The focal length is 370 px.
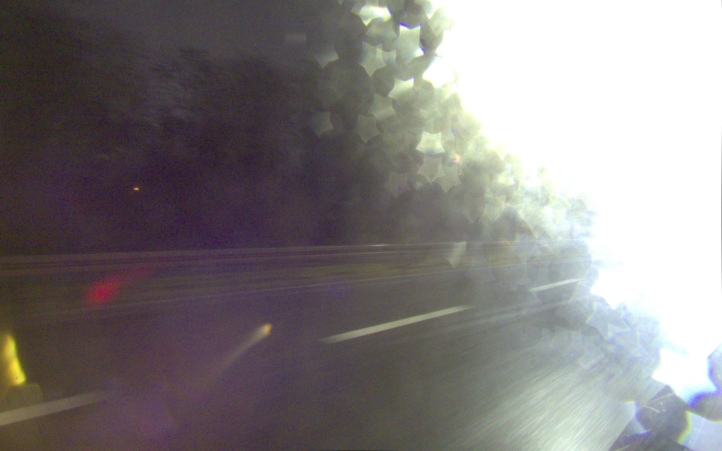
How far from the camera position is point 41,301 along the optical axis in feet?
19.5

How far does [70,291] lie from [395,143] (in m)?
10.3

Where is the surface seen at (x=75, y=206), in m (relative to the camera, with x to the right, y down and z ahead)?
(-11.06, -0.55, 14.71)

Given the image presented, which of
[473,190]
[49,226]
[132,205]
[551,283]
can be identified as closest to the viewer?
[551,283]

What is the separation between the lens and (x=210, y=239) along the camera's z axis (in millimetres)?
15493

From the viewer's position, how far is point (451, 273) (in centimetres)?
1138

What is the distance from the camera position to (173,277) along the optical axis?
855 cm

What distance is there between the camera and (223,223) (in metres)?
15.8

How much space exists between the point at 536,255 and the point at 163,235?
14.9 metres

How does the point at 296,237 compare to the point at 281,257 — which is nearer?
the point at 281,257

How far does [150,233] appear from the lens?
1455cm

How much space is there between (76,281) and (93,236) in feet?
18.7

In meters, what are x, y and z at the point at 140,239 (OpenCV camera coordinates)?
(-7.93, 0.67, 13.70)

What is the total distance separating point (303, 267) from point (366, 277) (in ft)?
7.03

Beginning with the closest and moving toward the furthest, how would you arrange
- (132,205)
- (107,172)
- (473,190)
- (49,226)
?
1. (49,226)
2. (132,205)
3. (107,172)
4. (473,190)

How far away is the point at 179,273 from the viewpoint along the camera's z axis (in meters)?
9.33

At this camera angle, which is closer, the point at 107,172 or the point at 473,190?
the point at 107,172

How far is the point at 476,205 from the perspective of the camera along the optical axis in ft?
102

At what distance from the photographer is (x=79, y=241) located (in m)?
13.2

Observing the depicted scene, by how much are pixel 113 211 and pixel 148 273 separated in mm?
8553

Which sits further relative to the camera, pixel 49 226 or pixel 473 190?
pixel 473 190

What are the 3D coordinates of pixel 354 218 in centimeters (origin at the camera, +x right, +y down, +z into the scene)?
(-9, -16, 2181)

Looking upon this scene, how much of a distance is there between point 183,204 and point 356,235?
8.52 meters
